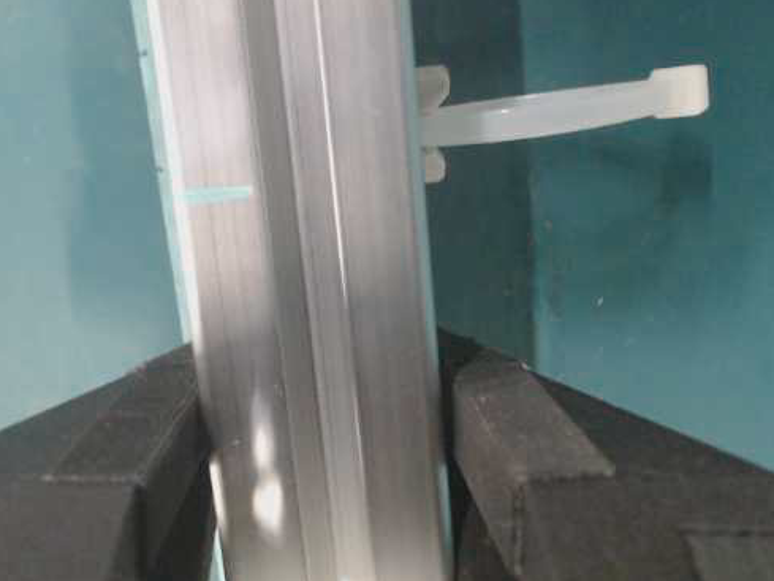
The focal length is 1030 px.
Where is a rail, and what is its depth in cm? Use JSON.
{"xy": [292, 235], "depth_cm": 11.7}
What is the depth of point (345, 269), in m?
0.118
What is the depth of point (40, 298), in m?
0.179
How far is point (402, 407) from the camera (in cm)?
11.9
